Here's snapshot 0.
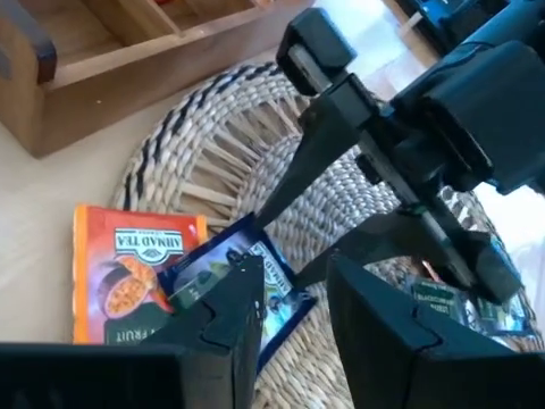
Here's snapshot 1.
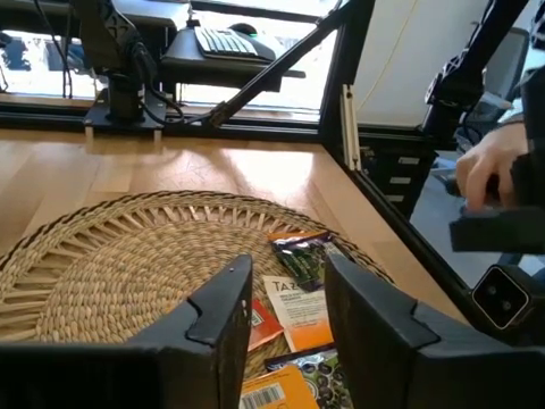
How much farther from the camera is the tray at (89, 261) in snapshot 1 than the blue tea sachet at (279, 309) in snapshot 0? 5.4 inches.
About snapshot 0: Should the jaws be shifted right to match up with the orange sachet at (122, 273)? No.
